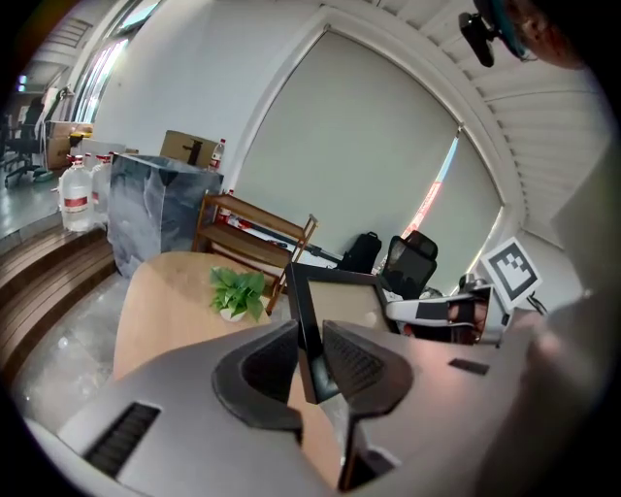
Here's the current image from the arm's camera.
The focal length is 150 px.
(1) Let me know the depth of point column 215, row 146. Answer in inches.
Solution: Roughly 31.7in.
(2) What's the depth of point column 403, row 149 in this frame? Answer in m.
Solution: Roughly 1.122m.
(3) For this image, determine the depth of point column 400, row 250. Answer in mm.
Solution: Roughly 1243mm.
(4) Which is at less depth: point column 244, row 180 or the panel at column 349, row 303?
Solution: The panel at column 349, row 303.
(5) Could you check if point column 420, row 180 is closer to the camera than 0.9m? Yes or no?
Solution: No.
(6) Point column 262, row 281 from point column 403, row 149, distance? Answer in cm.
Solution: Roughly 163.7cm.
